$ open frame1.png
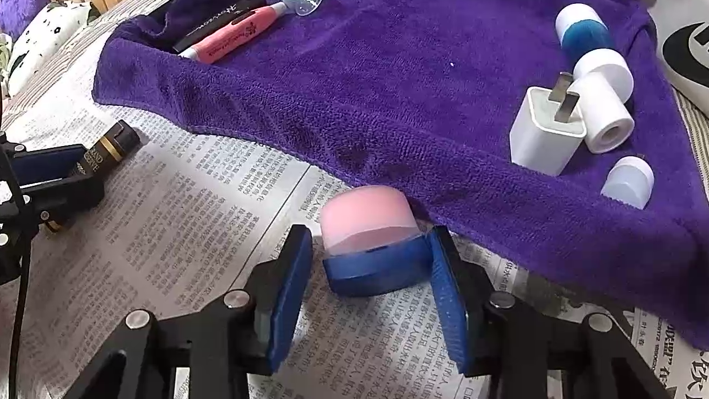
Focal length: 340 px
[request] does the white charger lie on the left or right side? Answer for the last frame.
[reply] right
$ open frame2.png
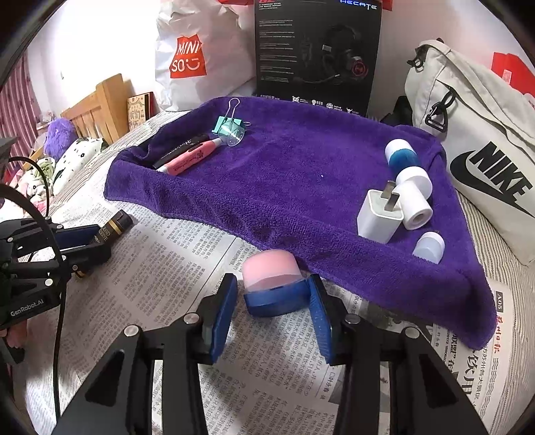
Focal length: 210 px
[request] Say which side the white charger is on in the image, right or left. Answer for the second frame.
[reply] right
